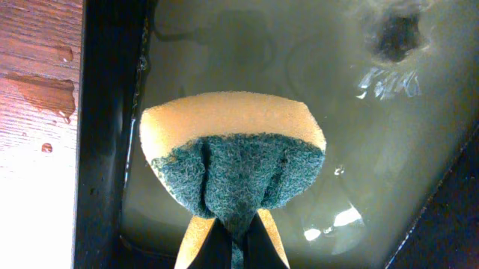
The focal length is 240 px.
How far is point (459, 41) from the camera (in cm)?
11.3
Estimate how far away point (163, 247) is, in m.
0.151
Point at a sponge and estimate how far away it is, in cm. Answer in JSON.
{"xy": [233, 144], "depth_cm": 6.6}
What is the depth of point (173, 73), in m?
0.116
